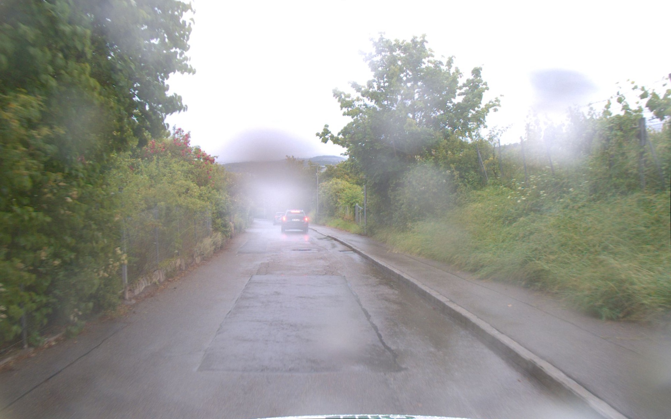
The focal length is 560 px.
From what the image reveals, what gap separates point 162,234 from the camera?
1129 centimetres

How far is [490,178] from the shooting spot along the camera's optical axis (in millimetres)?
18335

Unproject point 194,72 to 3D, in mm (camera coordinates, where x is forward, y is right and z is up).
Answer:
(7782, -2022, 1757)

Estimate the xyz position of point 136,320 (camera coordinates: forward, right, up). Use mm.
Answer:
(7454, -2698, -1444)

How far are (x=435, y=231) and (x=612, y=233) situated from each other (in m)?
8.35

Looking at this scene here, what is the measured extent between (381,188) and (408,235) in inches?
242

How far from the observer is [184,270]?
1278 cm

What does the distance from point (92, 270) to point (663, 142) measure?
29.9 ft

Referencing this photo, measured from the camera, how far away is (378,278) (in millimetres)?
12158

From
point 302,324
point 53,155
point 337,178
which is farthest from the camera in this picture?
point 337,178

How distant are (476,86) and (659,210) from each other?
16214 millimetres

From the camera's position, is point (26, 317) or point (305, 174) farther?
point (305, 174)

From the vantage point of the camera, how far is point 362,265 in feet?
48.0

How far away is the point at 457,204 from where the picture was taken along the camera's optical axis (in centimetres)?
1942

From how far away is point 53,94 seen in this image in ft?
13.5

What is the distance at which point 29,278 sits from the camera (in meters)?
4.88

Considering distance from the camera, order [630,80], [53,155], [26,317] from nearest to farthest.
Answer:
[53,155]
[26,317]
[630,80]

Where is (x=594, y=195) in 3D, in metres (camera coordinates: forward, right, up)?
(11.98, 5.38, 0.22)

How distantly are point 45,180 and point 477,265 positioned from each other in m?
8.67

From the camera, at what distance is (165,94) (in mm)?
7897

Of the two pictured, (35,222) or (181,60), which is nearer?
(35,222)

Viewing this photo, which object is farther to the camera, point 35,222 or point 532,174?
point 532,174

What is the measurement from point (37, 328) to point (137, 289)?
3041mm
